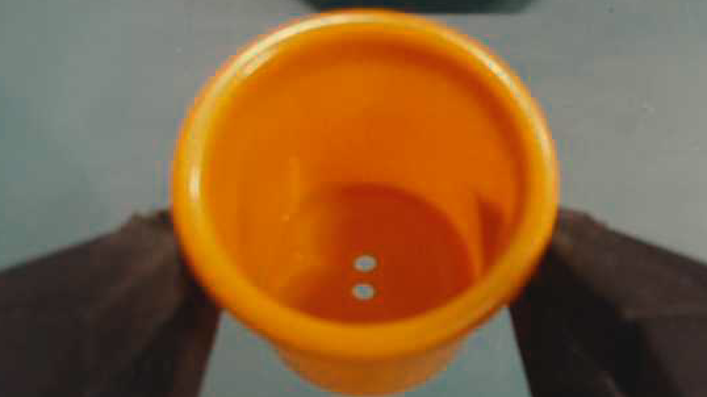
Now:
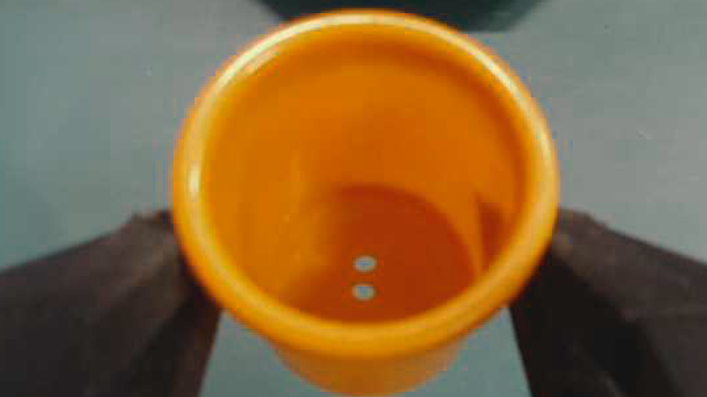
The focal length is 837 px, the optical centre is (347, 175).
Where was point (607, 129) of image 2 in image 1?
[611, 102]
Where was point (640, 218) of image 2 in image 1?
[640, 182]
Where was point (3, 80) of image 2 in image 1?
[46, 54]
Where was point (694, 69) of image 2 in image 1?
[693, 48]
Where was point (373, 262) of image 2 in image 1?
moved
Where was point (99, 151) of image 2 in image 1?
[136, 119]
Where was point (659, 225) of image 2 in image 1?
[658, 188]
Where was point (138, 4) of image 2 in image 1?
out of view
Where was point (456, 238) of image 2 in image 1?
moved
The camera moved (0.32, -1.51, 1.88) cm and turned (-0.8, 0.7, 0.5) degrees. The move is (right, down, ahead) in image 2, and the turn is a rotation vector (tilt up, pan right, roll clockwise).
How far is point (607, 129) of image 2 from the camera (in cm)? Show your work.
Match in image 1: (611, 102)
Lens distortion: small
Corrected for the turn = (611, 102) rotated by (0.8, -0.7, -0.5) degrees = (599, 88)
Parallax in y = 88 − 129 = -41 px
Pixels from centre = 88 − 175 = -87 px
Depth = (focal length × move down − pixels from centre × move ahead) ÷ parallax = (837 × (-1.51) − (-87) × 1.88) ÷ (-41) = (-1263.87 − (-163.56)) ÷ (-41) = -1100.31 ÷ (-41) = 26.8 cm
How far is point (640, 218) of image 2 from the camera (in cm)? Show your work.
Match in image 1: (640, 182)
Lens distortion: small
Corrected for the turn = (640, 182) rotated by (0.8, -0.7, -0.5) degrees = (629, 168)
Parallax in y = 168 − 218 = -50 px
Pixels from centre = 168 − 175 = -7 px
Depth = (focal length × move down − pixels from centre × move ahead) ÷ parallax = (837 × (-1.51) − (-7) × 1.88) ÷ (-50) = (-1263.87 − (-13.16)) ÷ (-50) = -1250.71 ÷ (-50) = 25.0 cm
